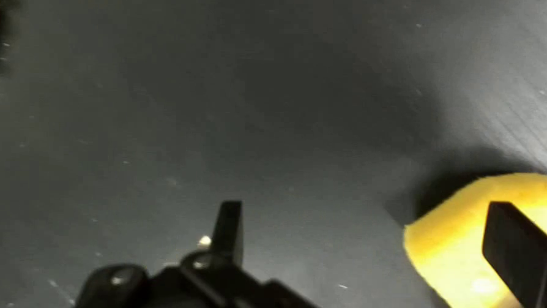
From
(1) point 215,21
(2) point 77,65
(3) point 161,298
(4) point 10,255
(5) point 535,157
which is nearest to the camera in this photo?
(3) point 161,298

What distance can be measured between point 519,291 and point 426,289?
0.122m

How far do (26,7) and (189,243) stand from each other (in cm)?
18.1

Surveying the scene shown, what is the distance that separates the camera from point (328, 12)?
0.240m

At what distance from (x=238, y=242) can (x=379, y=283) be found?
0.146 meters

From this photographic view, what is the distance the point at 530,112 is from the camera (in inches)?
8.77

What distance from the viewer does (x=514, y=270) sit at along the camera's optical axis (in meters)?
0.137

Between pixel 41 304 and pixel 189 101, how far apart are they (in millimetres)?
192

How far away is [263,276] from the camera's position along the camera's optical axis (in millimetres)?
275

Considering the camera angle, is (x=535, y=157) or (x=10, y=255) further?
(x=10, y=255)

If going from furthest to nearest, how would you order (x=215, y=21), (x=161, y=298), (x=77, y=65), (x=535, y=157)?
(x=77, y=65) → (x=215, y=21) → (x=535, y=157) → (x=161, y=298)

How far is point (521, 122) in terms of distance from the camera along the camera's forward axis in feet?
0.737

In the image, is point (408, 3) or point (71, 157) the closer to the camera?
point (408, 3)

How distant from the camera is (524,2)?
21.6 centimetres

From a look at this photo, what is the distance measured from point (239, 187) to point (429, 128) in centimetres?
11.3

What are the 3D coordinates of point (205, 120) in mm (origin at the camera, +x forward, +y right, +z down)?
(268, -40, -20)

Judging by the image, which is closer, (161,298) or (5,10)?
(161,298)

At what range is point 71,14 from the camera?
10.99 inches

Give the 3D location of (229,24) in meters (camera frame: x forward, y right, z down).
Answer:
(0.255, -0.025, -0.073)

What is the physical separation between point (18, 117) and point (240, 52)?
0.532ft

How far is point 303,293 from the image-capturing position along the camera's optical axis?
0.270 m

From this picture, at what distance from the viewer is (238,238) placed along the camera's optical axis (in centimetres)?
13.9

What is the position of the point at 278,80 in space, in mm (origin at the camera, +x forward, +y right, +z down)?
(253, 3, -41)
